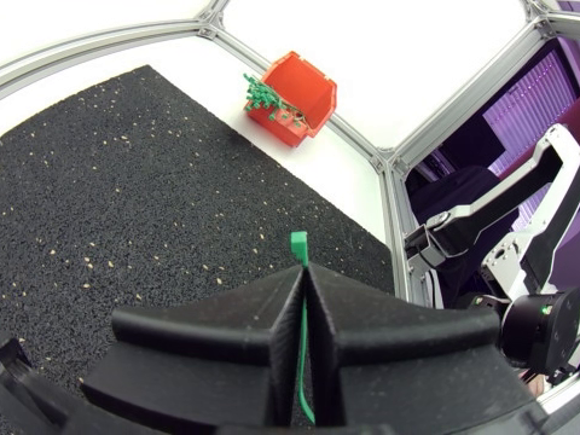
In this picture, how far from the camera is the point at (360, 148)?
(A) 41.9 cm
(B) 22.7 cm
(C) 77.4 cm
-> C
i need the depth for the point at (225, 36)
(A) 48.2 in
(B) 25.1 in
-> B
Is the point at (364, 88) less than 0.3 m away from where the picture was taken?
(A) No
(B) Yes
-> A
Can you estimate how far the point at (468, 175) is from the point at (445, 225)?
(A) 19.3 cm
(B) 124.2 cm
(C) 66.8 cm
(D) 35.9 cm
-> C
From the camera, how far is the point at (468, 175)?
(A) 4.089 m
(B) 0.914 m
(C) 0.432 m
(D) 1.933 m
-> B
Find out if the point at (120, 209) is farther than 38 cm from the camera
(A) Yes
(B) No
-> B
